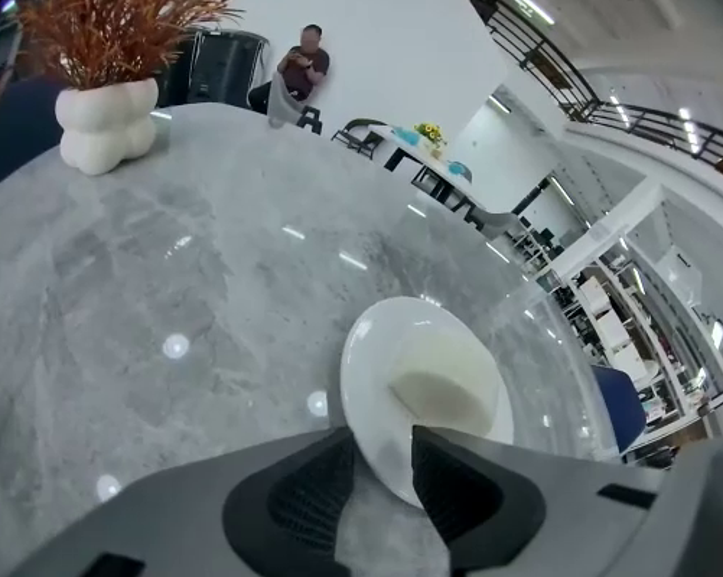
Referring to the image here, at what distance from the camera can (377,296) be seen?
17.4 cm

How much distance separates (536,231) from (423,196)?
21.972 ft

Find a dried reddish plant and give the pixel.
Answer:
(117, 23)

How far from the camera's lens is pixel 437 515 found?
6.1 centimetres

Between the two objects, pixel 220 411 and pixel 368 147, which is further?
pixel 368 147

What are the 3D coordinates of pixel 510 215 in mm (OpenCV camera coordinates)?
(1070, -570, 1377)

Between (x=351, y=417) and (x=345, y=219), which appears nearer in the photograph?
(x=351, y=417)

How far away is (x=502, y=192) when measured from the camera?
4507 mm

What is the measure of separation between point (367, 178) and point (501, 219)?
1459 mm

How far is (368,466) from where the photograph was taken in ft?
0.287

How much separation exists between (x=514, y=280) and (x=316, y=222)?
421 millimetres

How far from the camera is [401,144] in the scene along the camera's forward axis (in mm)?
936

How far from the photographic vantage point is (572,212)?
4.365 meters

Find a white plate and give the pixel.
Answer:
(396,367)

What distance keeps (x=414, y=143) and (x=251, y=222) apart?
51.48 inches

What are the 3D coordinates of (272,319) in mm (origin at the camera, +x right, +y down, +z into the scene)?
(-52, 17, 122)

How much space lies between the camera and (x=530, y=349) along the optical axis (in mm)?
245

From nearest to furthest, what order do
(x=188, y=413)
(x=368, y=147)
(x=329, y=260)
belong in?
(x=188, y=413), (x=329, y=260), (x=368, y=147)

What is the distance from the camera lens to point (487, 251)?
1.401 ft
